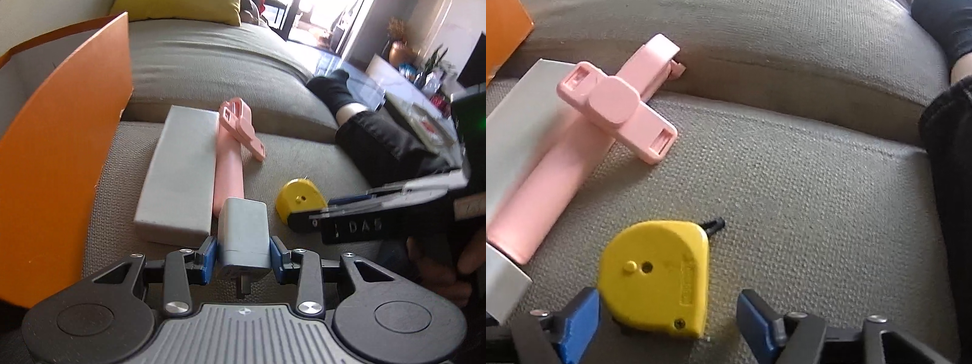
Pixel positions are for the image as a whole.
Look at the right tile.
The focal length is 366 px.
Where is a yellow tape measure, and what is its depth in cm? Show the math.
Pixel: (657, 276)
Endpoints: (597, 275), (709, 281)
Size in the image = √((709 − 597)² + (281 − 275)²) = 112 px
Actual size ≈ 4.0 cm
Depth = focal length × actual size ÷ size in the image = 366 × 4.0 ÷ 112 = 13.1 cm
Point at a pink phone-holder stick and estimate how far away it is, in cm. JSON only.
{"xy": [557, 167], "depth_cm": 18.3}
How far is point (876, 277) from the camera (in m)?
0.140
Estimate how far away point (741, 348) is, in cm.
14.1
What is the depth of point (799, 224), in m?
0.161
